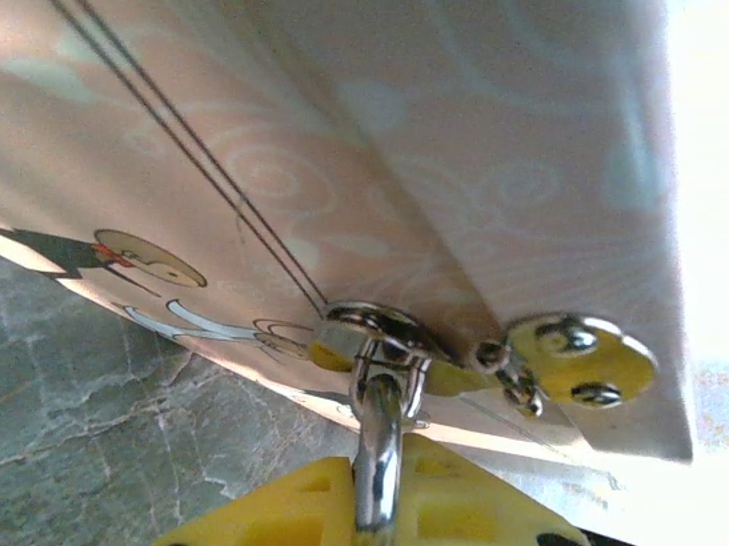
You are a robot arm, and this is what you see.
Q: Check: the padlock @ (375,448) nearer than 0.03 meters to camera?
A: no
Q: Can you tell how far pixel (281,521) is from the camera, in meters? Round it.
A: approx. 0.07 meters
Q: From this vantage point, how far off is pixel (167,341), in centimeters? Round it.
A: approx. 10 centimeters
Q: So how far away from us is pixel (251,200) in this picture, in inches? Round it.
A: approx. 2 inches
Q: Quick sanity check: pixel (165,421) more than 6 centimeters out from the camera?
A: yes
